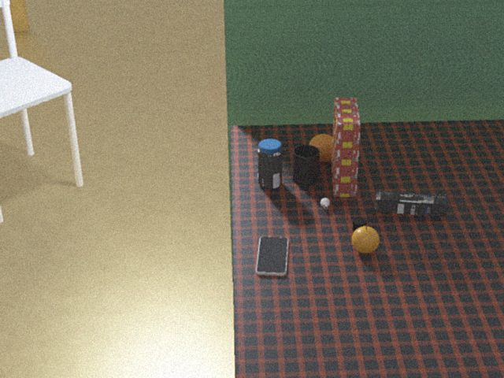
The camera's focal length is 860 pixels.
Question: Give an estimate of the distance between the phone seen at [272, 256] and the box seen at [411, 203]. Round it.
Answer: Straight line: 0.4 meters.

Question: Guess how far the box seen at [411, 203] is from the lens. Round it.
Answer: 2.2 meters from the camera.

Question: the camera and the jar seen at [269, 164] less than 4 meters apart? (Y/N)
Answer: Y

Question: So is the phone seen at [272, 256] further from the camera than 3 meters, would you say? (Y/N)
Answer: N

